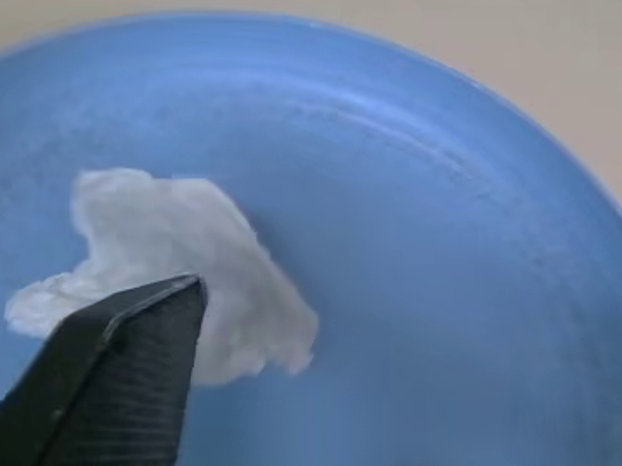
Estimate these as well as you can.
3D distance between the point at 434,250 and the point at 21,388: 138 mm
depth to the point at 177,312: 93 mm
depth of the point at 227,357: 157 mm
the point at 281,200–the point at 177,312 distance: 103 mm
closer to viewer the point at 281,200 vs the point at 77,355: The point at 77,355
